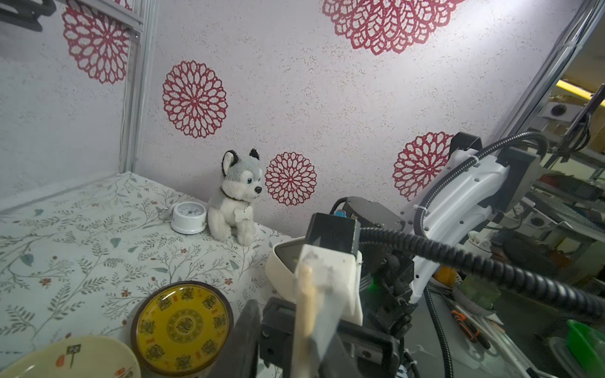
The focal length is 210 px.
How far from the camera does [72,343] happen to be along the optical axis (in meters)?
0.25

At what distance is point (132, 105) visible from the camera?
2.009ft

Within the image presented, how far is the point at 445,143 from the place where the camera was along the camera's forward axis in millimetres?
647

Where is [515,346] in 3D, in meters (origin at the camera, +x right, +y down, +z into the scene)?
(0.606, 0.421, 0.662)

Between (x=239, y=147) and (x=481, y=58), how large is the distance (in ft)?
2.28

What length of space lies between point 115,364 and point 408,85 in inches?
31.16

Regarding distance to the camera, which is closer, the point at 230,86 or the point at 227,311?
the point at 227,311

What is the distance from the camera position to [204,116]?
25.62 inches

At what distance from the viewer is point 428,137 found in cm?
64.3

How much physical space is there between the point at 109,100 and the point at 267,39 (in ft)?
1.52

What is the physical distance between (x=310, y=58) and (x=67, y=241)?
26.63 inches

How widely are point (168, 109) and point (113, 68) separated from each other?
0.15 meters

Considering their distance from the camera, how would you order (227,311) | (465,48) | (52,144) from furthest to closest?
(465,48) > (52,144) > (227,311)

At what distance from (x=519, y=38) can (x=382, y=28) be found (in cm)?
33.2

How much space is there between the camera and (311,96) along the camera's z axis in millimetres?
620

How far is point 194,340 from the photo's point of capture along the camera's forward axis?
331mm

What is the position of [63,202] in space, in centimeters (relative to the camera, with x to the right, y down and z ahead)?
(-54.8, 3.0, 44.8)

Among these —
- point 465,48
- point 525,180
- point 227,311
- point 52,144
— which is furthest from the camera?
point 465,48

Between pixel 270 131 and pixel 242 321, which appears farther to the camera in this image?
pixel 270 131

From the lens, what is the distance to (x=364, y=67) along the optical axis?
59.5 cm

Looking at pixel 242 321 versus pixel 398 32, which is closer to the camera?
pixel 242 321

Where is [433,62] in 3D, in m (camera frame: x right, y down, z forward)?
(0.344, -0.313, 0.587)

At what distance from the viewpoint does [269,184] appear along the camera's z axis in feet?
2.32
